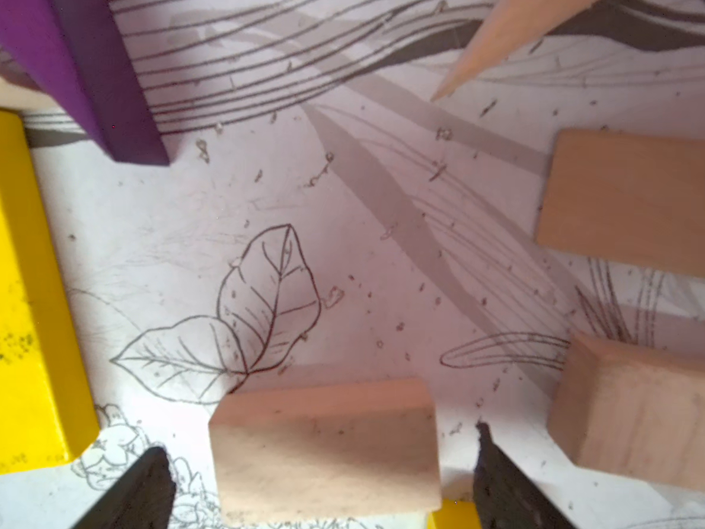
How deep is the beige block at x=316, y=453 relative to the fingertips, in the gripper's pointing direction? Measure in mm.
8 mm
